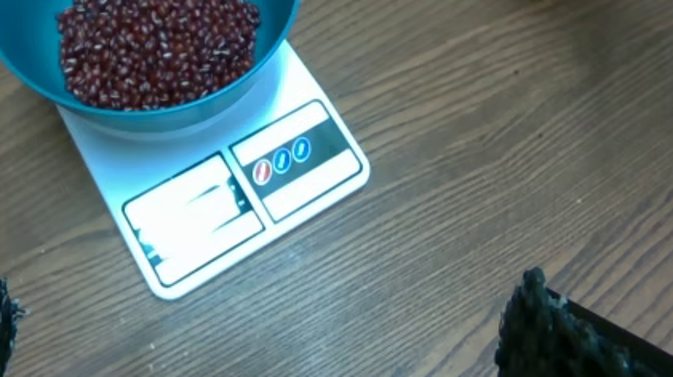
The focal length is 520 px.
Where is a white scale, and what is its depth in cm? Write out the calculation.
Position in the image: (213, 186)
Edge pixels: (110, 208), (326, 98)
Apparent size = sqrt((326 - 110)^2 + (208 - 98)^2) = 242 px
True size: about 15.0 cm
Depth = focal length * true size / apparent size = 520 * 15.0 / 242 = 32.2 cm
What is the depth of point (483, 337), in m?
0.305
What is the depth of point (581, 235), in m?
0.334
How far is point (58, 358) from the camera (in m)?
0.289
